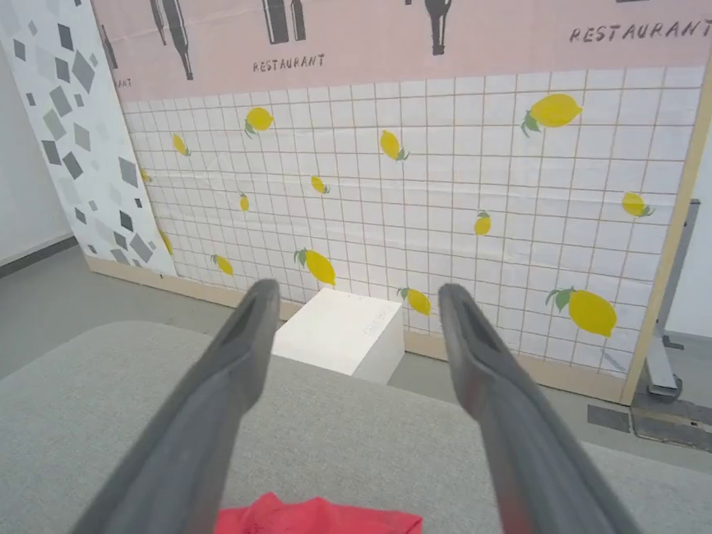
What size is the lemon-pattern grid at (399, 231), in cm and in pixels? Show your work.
Physical size ≈ 119.5 cm
Edges: (169, 241), (668, 221)
Size in pixels = √((668 − 169)² + (241 − 221)²) = 499 px
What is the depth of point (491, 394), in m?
0.077
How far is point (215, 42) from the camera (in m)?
0.857
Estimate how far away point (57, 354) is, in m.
0.527
